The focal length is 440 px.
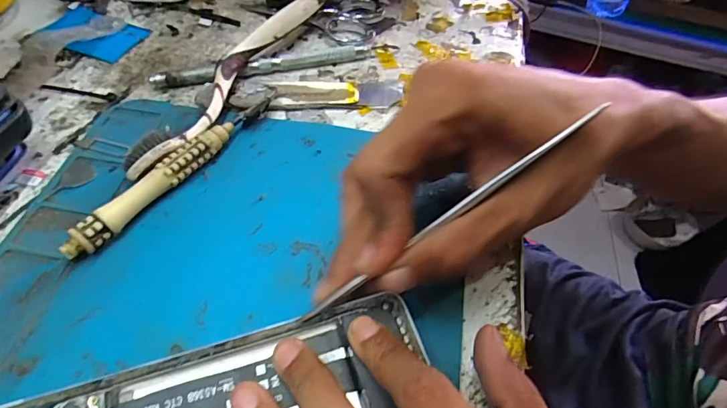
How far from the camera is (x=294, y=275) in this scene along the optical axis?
0.617ft

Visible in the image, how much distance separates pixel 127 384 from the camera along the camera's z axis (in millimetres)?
152

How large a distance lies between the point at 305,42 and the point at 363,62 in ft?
0.143

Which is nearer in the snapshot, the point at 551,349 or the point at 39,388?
the point at 39,388

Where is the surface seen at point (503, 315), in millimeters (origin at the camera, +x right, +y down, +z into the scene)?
(57, 45, 180)

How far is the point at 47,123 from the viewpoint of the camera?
0.239 meters

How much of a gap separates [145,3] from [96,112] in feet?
0.363

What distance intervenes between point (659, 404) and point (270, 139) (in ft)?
1.252

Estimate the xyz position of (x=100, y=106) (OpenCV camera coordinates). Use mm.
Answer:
(-149, -55, 250)

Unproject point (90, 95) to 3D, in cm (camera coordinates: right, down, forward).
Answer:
(-15.5, -6.2, 25.1)

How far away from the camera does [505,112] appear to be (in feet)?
0.488

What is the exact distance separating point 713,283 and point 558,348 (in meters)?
0.828

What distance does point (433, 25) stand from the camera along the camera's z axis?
1.013 feet

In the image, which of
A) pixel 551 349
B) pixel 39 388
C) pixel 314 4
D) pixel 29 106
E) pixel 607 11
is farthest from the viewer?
pixel 607 11

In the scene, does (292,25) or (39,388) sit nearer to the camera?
(39,388)

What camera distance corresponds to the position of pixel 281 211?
0.678 feet

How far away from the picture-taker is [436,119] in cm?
14.3

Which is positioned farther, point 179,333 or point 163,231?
point 163,231

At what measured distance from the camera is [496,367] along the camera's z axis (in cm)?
15.1

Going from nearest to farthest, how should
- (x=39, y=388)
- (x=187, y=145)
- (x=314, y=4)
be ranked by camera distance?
(x=39, y=388) < (x=187, y=145) < (x=314, y=4)

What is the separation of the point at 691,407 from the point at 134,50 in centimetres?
48.6

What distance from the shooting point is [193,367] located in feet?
0.512

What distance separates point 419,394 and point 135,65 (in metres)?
0.257
